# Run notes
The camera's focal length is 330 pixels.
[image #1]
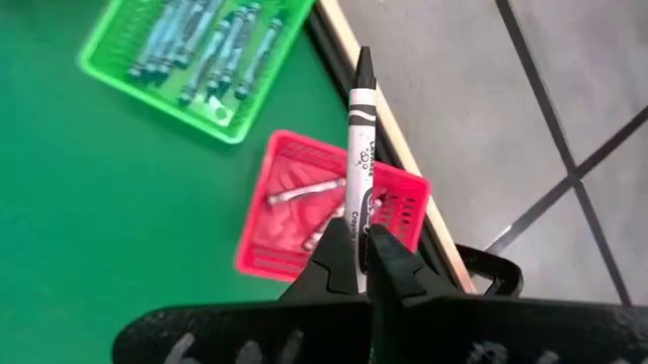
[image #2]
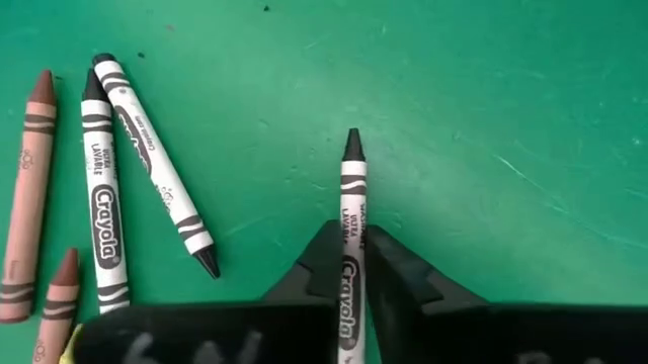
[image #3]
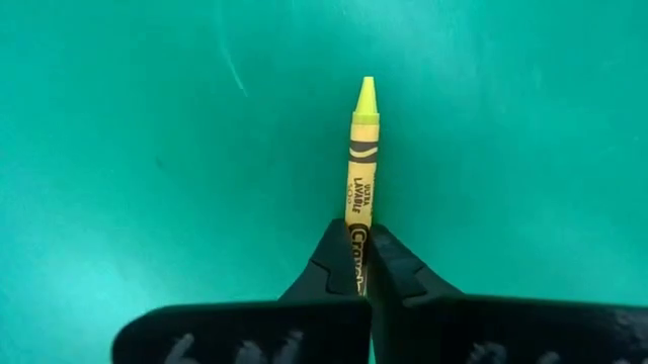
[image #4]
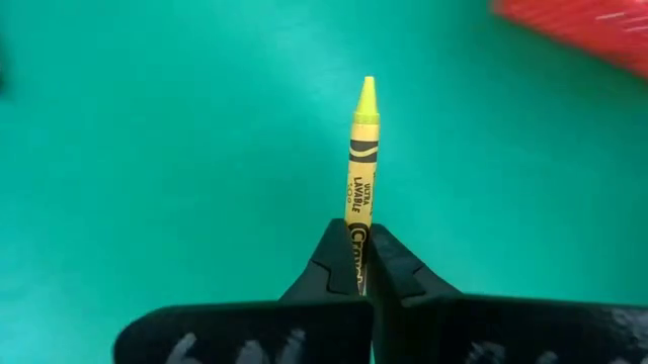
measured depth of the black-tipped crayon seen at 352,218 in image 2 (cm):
10.2
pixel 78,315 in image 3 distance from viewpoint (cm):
11.7
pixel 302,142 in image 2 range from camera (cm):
11.2
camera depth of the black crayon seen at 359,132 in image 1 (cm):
9.9
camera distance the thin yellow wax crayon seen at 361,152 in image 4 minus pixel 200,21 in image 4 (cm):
-6.7
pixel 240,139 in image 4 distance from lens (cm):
16.4
